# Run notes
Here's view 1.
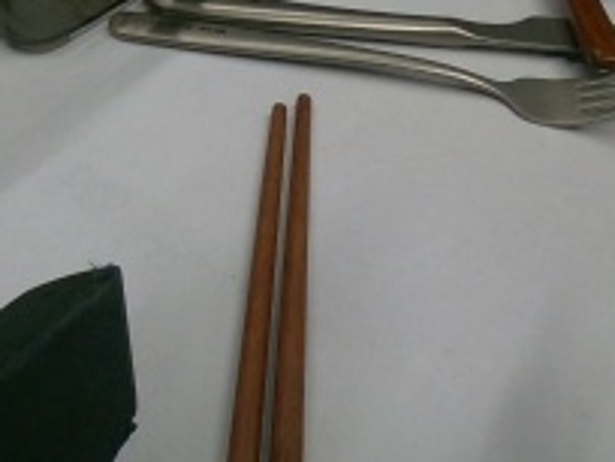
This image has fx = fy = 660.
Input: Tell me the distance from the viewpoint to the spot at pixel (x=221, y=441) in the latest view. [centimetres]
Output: about 13.9 centimeters
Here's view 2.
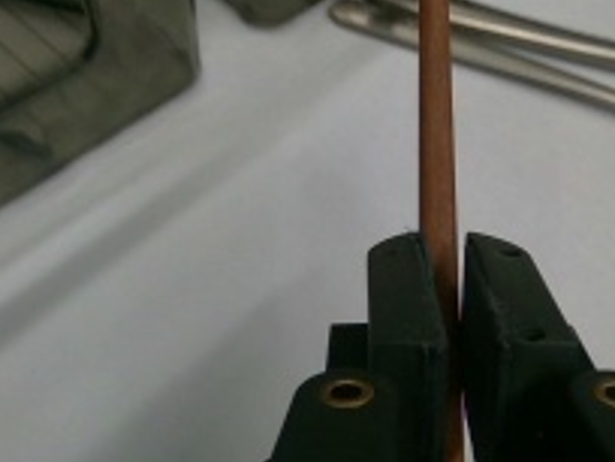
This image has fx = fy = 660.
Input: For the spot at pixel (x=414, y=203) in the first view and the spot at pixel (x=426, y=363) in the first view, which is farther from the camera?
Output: the spot at pixel (x=414, y=203) in the first view
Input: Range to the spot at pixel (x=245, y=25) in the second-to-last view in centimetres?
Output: about 22.5 centimeters
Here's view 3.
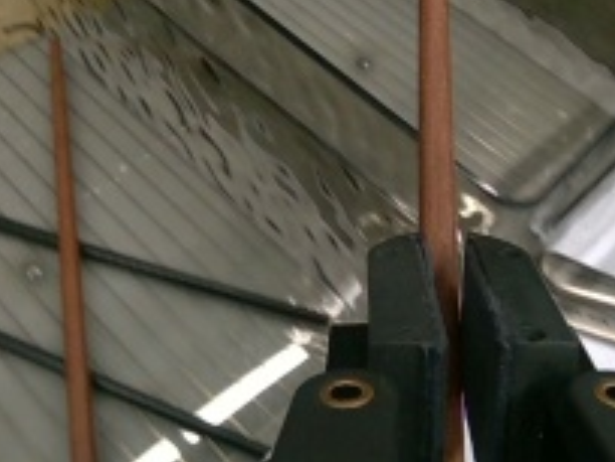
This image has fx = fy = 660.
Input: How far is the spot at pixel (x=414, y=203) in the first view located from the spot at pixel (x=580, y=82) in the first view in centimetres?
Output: about 7.9 centimeters
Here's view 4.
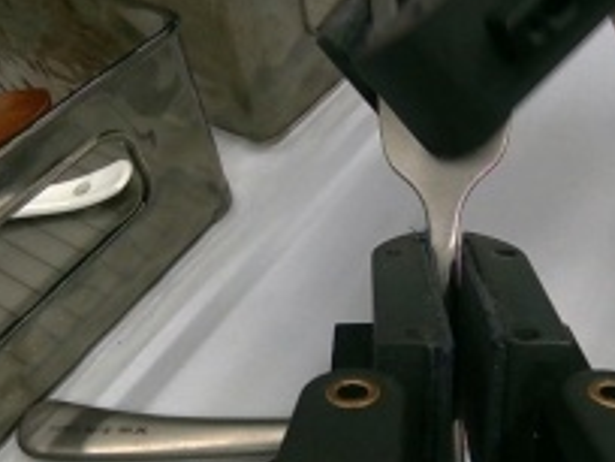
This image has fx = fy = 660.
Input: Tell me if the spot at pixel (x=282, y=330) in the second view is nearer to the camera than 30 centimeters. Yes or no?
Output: yes
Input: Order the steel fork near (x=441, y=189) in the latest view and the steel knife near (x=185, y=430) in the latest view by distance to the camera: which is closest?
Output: the steel fork
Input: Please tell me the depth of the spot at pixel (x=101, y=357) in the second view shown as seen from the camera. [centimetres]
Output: about 16.5 centimeters
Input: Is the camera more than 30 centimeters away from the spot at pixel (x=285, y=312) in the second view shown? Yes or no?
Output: no
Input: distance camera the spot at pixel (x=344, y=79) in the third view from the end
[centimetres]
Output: about 21.6 centimeters
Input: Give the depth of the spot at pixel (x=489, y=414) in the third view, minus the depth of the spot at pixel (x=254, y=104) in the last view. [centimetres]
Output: -17.4 centimeters
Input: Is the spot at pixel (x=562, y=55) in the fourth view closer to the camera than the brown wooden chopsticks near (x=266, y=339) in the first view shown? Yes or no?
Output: yes
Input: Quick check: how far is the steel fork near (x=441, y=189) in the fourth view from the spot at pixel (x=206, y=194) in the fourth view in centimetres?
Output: about 14.9 centimeters
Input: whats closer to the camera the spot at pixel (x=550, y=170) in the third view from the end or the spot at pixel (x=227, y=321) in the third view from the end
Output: the spot at pixel (x=227, y=321) in the third view from the end
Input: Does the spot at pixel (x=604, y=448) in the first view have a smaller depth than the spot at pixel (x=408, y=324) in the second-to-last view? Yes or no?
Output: no
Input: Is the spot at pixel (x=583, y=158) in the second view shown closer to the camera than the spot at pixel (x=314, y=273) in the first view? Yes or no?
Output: no
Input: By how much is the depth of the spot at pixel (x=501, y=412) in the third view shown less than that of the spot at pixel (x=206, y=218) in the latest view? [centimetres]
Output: 16.4 centimeters
